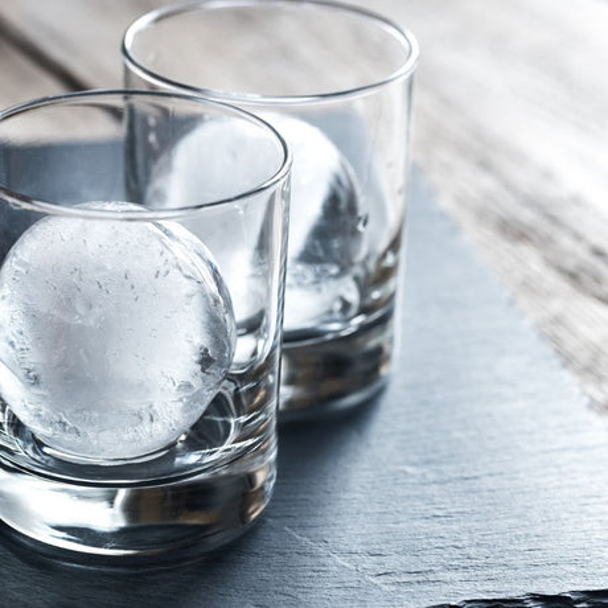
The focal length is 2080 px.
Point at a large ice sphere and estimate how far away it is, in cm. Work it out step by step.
Location: (309, 209)
Endpoints: (193, 130), (360, 280)
Span in the image = √((360 − 193)² + (280 − 130)²) = 224 px
True span ≈ 6.0 cm
Depth = focal length × true span ÷ span in the image = 2080 × 6.0 ÷ 224 = 55.7 cm
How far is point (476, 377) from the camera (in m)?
0.586
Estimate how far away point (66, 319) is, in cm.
47.0
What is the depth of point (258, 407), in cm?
50.6
